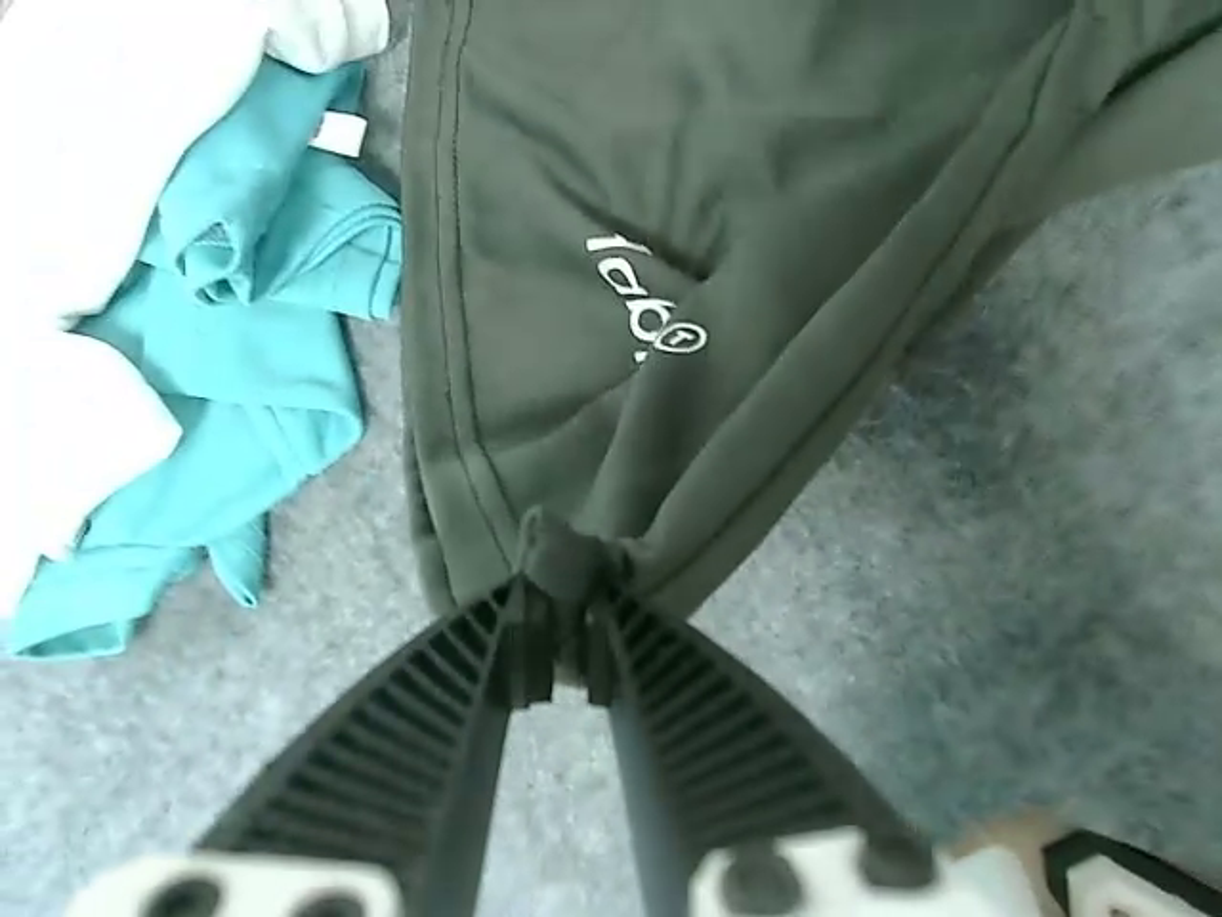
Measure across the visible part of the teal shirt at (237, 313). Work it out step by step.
True span ≈ 17.0 cm
Edges: (167, 584), (302, 68)
Span in pixels = √((302 − 167)² + (584 − 68)²) = 533 px
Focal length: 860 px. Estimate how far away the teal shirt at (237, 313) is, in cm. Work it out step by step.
Distance from the camera = focal length × true span ÷ span in pixels = 860 × 17.0 ÷ 533 = 27.4 cm
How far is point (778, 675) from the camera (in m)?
0.231
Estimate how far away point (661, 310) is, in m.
0.223
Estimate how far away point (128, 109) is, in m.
0.249
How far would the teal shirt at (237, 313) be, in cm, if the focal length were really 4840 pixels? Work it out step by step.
Distance from the camera = focal length × true span ÷ span in pixels = 4840 × 17.0 ÷ 533 = 154.4 cm
